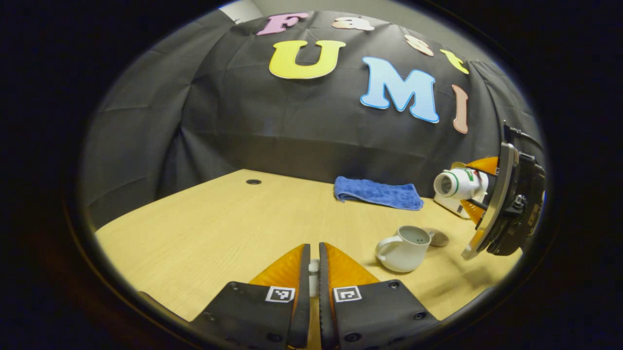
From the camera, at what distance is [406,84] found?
471mm

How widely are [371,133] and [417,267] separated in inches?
21.66

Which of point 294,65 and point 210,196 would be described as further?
point 294,65

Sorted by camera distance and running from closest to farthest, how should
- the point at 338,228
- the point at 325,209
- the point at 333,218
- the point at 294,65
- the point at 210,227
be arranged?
the point at 210,227 < the point at 338,228 < the point at 333,218 < the point at 325,209 < the point at 294,65

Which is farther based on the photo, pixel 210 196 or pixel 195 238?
pixel 210 196

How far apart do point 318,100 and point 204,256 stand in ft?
2.188

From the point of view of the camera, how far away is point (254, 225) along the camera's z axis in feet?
0.922

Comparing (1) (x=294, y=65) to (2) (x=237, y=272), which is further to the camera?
(1) (x=294, y=65)

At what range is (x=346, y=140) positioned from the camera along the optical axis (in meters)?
0.591

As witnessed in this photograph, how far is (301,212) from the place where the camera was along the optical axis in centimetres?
37.1

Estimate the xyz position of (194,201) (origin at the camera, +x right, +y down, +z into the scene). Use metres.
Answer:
(-0.313, 0.072, 0.320)

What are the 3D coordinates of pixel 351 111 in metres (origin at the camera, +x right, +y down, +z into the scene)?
(0.161, -0.303, 0.559)

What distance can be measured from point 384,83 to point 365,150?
14.38 inches

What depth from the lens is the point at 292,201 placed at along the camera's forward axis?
0.431 metres

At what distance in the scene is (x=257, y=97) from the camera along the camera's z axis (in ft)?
1.806

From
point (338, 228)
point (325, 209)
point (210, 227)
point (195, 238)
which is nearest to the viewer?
point (195, 238)

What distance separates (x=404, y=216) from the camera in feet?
1.300

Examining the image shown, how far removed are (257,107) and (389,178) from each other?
0.664 metres

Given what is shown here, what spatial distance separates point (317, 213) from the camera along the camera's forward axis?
380mm

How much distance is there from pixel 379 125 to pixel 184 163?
3.098ft

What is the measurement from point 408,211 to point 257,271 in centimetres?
48.6

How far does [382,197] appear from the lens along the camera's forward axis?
1.616 ft

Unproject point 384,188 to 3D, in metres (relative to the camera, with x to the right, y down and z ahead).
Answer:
(0.285, 0.050, 0.559)
